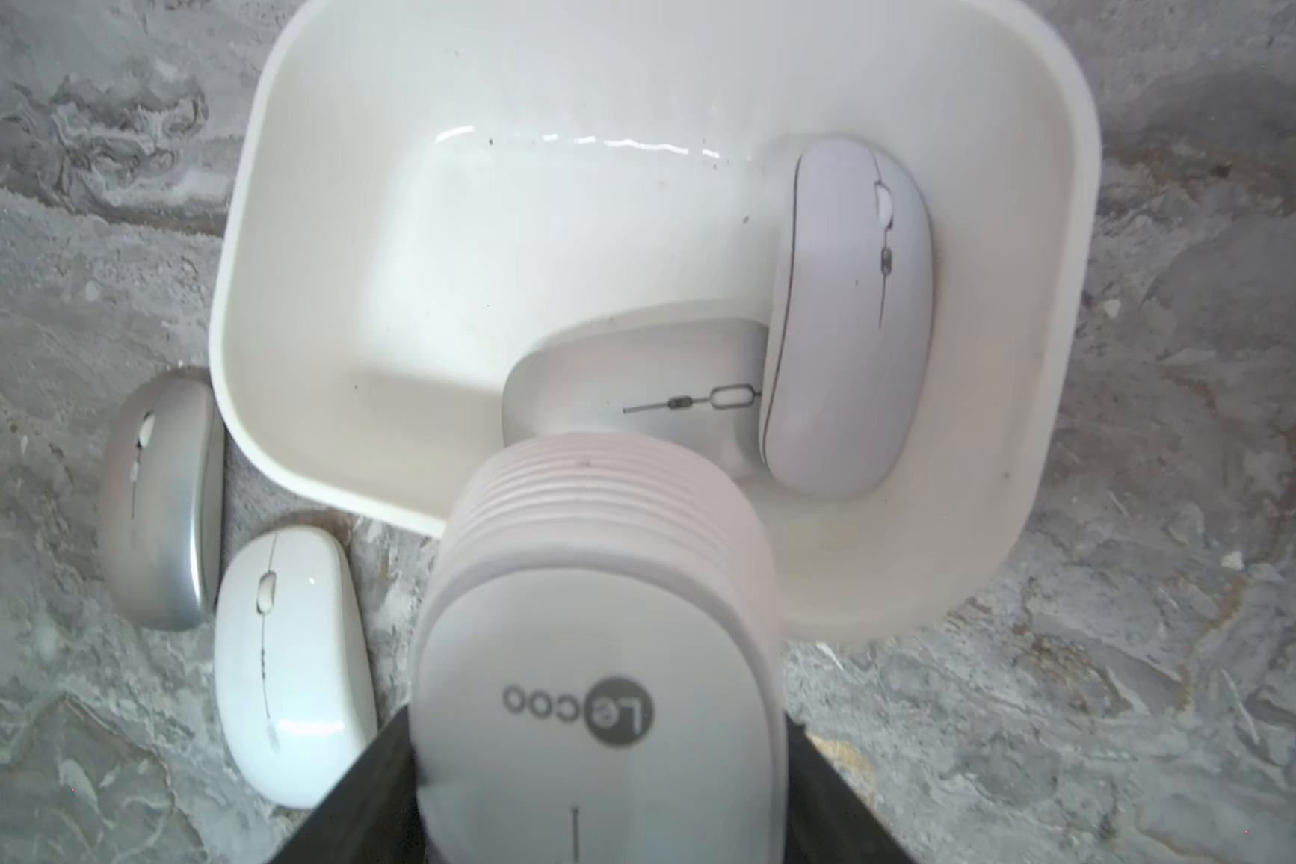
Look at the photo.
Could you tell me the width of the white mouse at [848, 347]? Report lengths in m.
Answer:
roughly 0.054 m
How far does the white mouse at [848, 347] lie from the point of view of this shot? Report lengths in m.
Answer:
0.163 m from the camera.
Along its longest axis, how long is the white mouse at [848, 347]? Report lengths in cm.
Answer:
Maybe 11.4 cm.
